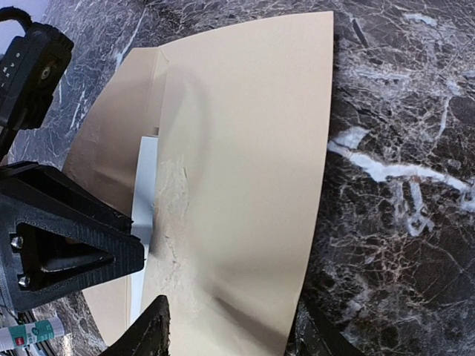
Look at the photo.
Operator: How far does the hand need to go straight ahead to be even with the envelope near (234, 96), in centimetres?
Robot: 6 cm
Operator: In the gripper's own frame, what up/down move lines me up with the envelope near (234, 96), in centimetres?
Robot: up: 7 cm
